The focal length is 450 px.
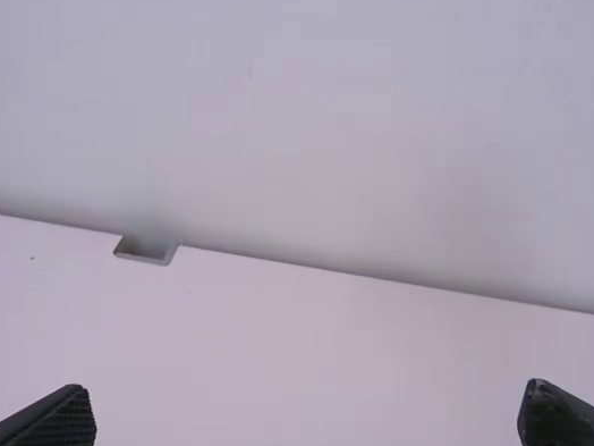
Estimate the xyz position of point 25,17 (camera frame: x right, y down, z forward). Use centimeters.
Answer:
(-23.2, -17.5, 38.7)

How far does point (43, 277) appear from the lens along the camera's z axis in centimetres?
45.7

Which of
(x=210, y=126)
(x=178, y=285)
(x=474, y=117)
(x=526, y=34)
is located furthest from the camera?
(x=178, y=285)

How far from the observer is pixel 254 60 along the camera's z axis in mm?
372

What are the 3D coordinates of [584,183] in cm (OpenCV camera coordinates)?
(25.1, -3.5, 38.5)

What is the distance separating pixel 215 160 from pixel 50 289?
8.38 inches

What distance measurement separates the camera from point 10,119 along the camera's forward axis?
45.9cm

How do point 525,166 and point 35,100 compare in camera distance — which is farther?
point 35,100

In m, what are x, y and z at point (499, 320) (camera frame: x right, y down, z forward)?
(0.206, 0.099, 0.445)

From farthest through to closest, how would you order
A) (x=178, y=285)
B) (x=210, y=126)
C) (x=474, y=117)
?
(x=178, y=285)
(x=210, y=126)
(x=474, y=117)

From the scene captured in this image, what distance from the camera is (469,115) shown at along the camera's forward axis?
0.366 m

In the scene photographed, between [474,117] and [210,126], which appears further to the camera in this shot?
[210,126]

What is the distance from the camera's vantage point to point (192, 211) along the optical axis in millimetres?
493

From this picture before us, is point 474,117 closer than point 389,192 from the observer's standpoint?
Yes

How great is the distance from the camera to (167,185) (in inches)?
18.73

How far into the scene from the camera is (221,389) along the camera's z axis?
14.88 inches

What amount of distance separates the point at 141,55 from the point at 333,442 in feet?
1.188

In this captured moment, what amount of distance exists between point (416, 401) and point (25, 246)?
1.433 feet

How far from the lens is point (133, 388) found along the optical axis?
0.374 meters

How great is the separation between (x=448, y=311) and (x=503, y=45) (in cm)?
25.2

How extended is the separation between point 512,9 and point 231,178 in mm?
279

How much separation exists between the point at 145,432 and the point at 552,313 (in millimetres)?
410

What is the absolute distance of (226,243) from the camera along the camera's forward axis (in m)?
0.515
